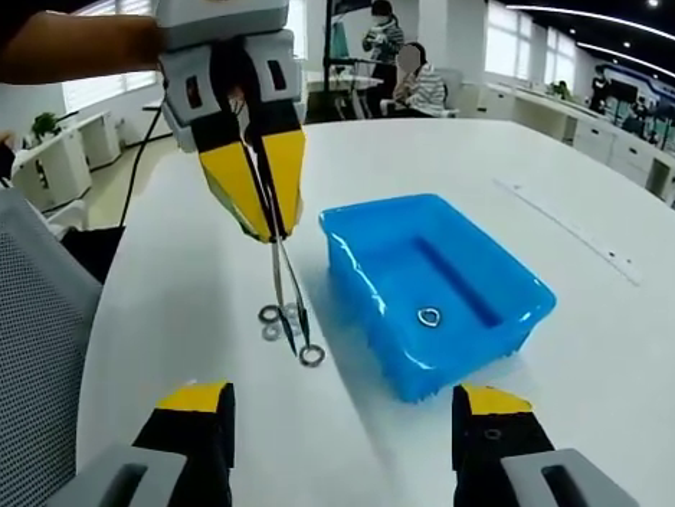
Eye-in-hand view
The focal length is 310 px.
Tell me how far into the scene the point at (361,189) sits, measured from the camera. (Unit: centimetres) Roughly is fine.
42 centimetres

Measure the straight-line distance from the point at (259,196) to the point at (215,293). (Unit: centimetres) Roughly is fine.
16 centimetres

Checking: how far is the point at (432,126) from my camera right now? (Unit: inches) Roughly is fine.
30 inches

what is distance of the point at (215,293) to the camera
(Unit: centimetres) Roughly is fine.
25 centimetres

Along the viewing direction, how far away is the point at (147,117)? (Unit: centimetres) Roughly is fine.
335 centimetres

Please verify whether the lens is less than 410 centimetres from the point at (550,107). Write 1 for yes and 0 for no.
1

